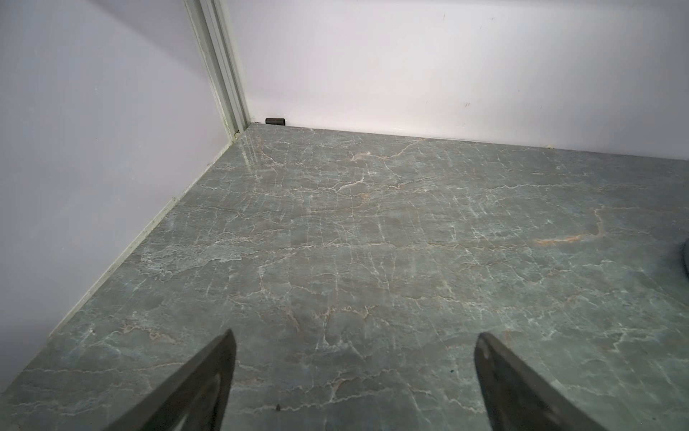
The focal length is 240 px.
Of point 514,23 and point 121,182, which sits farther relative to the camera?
point 514,23

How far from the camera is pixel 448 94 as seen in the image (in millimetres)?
388

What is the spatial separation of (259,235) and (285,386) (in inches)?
5.41

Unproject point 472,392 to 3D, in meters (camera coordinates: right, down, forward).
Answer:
(0.083, 0.113, 0.163)

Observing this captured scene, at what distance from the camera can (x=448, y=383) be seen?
0.546 feet

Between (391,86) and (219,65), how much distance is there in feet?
0.913

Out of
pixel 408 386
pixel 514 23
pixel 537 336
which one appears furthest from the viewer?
pixel 514 23

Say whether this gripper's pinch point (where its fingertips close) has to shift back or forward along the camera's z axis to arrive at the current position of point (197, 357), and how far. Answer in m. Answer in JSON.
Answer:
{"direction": "back", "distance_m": 0.017}

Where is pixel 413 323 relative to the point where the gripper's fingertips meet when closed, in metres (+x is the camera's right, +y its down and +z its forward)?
(0.052, 0.032, 0.100)

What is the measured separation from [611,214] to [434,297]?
0.248m

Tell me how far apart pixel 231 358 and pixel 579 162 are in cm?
47.9

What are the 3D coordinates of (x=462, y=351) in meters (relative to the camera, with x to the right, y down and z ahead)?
(0.085, 0.097, 0.181)

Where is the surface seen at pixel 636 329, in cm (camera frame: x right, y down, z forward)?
(22.8, 8.7, 19.2)

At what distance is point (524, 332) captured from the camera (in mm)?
190

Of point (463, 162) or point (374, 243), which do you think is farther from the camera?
point (463, 162)

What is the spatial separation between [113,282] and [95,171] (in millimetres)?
112

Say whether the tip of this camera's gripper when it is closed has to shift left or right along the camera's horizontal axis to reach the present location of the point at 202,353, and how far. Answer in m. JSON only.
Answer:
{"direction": "left", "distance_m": 0.047}

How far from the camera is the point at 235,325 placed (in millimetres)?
193

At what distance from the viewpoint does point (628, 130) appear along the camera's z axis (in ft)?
1.215

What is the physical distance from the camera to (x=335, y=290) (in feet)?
0.702

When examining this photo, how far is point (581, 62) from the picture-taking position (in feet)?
1.105

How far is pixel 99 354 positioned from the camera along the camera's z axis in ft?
0.585

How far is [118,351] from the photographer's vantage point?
0.180m

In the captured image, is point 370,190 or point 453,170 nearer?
point 370,190

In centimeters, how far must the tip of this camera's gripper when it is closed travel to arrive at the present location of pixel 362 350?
9.8

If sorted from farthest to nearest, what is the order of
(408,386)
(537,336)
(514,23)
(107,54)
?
(514,23) → (107,54) → (537,336) → (408,386)

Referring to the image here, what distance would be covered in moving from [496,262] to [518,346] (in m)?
0.073
